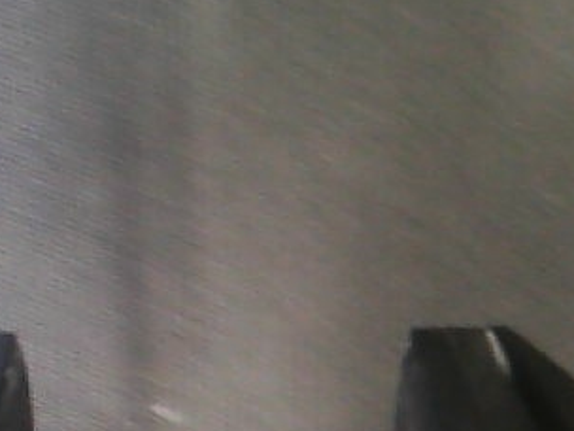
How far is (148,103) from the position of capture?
0.215m

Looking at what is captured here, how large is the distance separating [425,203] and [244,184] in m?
0.042

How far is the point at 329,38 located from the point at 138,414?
100 millimetres

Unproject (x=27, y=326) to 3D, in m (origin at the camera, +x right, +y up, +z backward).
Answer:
(-0.062, -0.027, -0.223)

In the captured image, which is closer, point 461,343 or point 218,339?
point 461,343

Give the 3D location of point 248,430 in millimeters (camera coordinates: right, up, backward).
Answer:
(-9, -51, -228)

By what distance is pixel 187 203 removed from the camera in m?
0.218

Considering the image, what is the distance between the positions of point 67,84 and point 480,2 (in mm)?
96

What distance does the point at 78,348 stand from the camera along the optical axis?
224 mm

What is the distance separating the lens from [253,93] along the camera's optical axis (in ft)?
0.702

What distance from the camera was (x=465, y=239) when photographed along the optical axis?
22.0 cm

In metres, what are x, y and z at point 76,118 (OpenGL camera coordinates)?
(-0.050, 0.023, -0.216)

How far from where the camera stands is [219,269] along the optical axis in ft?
0.723

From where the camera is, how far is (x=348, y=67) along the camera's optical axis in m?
0.214

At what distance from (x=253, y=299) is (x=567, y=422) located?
0.132 metres

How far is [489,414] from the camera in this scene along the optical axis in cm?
9.8

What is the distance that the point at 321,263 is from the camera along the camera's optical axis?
221 mm

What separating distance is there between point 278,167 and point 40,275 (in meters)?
0.063

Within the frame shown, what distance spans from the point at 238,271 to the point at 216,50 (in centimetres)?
5.2

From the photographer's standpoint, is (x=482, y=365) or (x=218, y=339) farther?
(x=218, y=339)
